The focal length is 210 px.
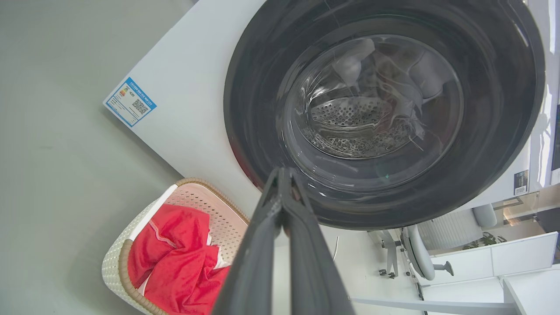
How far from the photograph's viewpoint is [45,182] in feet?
1.106

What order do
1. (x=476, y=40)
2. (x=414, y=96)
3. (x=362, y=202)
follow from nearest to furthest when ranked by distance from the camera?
(x=476, y=40) → (x=414, y=96) → (x=362, y=202)

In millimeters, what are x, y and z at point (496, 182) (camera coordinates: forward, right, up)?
(372, 387, -27)

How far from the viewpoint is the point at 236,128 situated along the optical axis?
0.382 meters

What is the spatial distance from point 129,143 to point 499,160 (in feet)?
2.338

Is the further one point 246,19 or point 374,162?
point 374,162

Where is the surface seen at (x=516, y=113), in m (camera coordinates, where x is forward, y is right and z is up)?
(0.275, 0.320, 0.073)

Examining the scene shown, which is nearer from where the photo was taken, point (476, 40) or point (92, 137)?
point (476, 40)

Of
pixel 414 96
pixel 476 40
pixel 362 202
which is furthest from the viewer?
pixel 362 202

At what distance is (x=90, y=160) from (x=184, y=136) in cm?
18.4

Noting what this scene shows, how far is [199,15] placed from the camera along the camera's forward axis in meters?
0.317

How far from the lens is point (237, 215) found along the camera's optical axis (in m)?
0.476

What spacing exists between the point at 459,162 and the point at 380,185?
0.145 meters

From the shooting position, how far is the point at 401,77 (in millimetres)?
323

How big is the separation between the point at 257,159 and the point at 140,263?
281mm

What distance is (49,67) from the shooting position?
37.4 cm

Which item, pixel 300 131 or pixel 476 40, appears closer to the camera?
pixel 476 40

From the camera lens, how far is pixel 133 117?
45.4cm

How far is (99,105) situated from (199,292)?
0.448 meters

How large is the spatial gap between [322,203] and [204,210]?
0.259 meters

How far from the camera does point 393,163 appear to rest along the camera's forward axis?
0.438 meters

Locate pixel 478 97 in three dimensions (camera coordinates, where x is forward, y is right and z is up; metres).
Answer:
(0.283, 0.270, 0.096)

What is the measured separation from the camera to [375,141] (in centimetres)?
42.8
